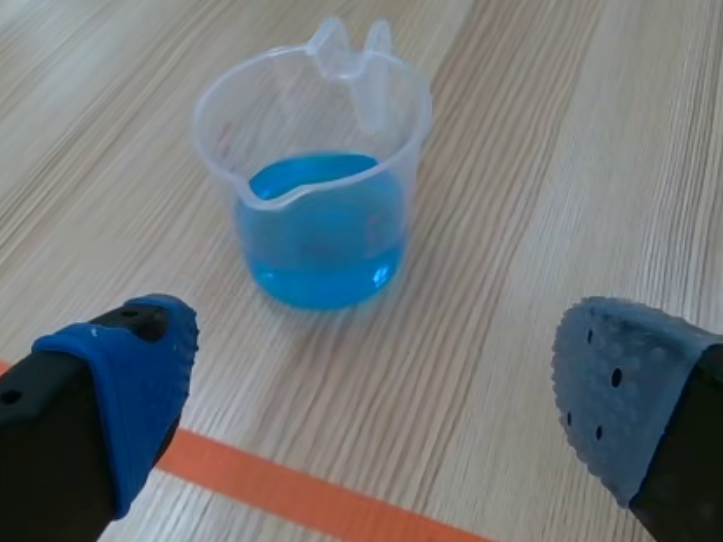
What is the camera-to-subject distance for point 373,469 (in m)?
0.27

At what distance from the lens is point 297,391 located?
0.29 meters

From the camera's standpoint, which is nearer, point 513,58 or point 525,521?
point 525,521

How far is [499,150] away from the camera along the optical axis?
0.39 metres

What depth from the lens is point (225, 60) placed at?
460mm

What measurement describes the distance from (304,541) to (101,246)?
193 mm

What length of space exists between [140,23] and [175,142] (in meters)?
0.15

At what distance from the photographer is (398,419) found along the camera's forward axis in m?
0.28

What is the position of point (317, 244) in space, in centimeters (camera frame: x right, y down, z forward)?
(-1.8, -1.0, 28.2)

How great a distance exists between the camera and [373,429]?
0.28m

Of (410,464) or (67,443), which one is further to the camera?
(410,464)

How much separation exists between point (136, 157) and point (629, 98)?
0.29 metres

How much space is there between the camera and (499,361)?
29.6 cm

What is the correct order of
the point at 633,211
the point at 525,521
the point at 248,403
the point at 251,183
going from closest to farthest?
the point at 525,521 → the point at 248,403 → the point at 251,183 → the point at 633,211

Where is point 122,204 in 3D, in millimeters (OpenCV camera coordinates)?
(-131, -36, 372)

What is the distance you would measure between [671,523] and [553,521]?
0.528 ft

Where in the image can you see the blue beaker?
(319, 183)

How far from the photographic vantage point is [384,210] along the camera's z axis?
0.28 metres
